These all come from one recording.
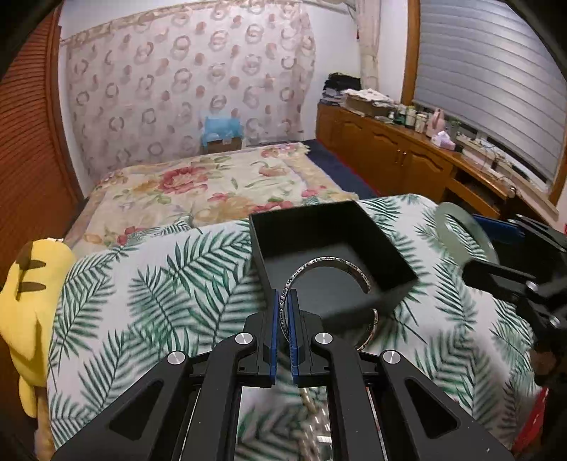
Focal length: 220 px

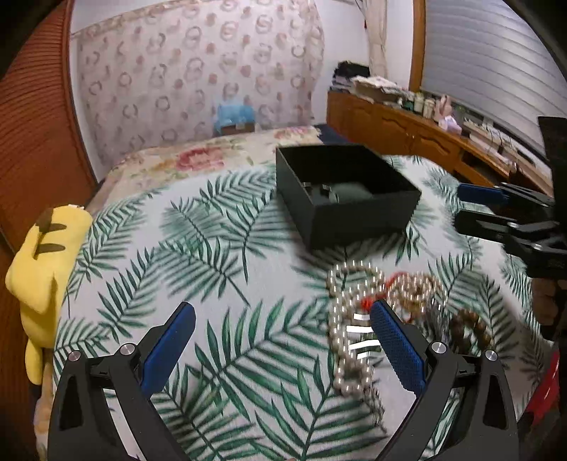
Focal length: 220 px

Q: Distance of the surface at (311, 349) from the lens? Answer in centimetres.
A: Around 14.2 cm.
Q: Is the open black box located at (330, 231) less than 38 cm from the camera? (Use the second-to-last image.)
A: Yep.
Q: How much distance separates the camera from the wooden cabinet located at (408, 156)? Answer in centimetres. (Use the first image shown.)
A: Around 118.6 cm.
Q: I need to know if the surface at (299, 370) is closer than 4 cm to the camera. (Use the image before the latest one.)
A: Nope.
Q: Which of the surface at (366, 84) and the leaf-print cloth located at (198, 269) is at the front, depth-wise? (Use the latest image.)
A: The leaf-print cloth located at (198, 269).
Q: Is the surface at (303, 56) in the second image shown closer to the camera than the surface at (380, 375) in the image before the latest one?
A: Nope.
